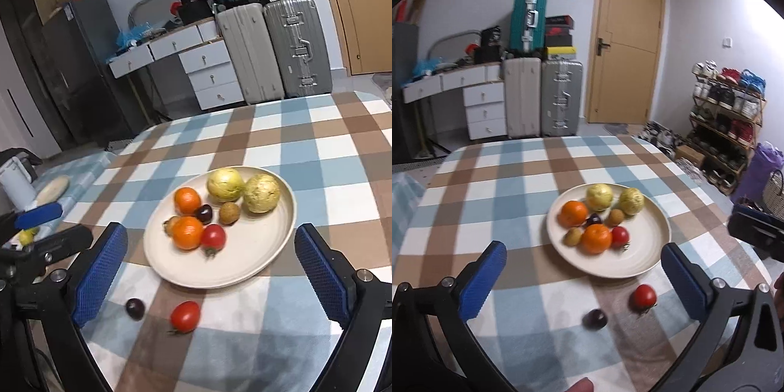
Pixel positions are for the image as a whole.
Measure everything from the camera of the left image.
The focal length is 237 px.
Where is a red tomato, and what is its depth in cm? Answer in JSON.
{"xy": [213, 237], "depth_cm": 26.1}
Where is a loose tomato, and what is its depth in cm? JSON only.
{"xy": [186, 316], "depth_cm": 19.2}
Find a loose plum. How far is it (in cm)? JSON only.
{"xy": [136, 308], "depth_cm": 21.6}
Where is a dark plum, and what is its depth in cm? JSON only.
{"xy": [205, 213], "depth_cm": 30.7}
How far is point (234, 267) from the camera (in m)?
0.246
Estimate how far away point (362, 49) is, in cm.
159.2
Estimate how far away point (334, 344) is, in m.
0.139
